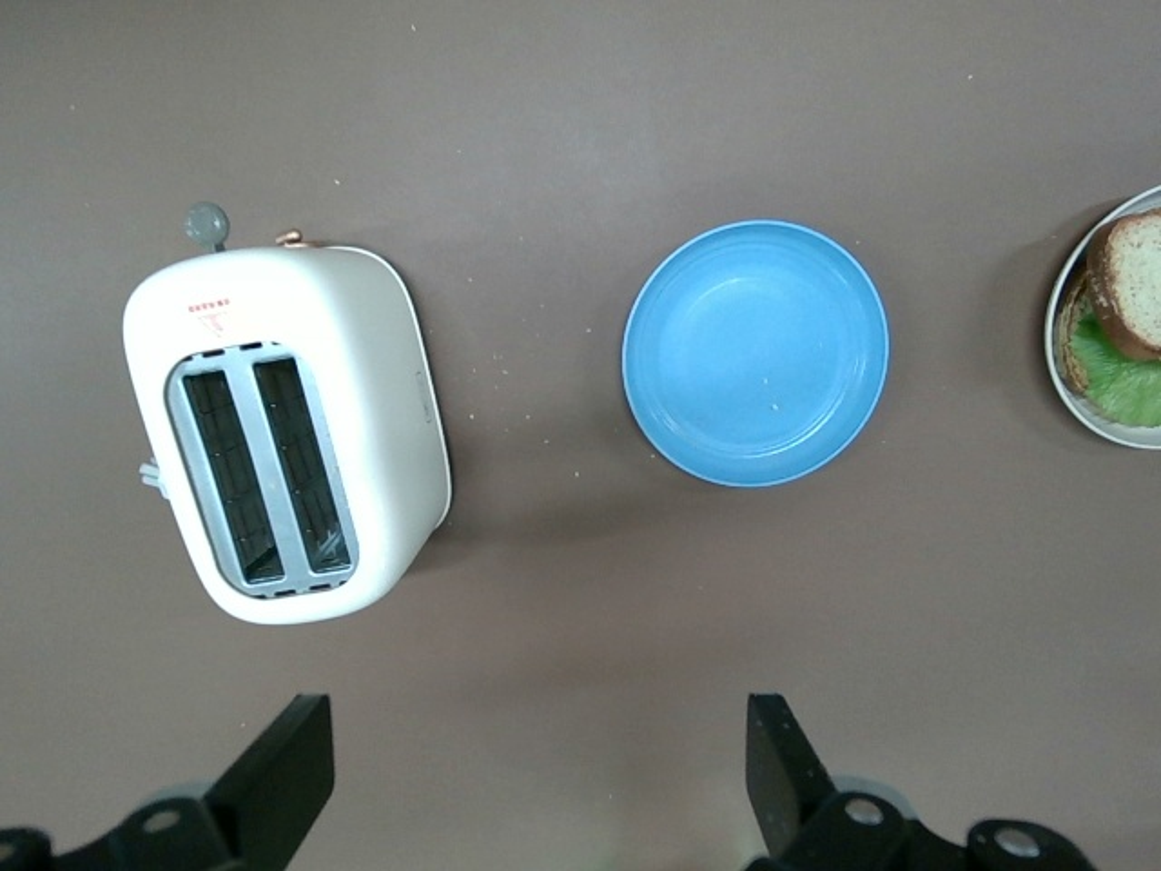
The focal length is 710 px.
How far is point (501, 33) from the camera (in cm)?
49.2
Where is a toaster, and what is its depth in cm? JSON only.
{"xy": [280, 372], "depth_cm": 42.4}
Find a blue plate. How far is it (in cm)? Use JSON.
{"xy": [755, 334], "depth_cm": 53.8}
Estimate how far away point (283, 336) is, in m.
0.383
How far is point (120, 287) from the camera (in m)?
0.536
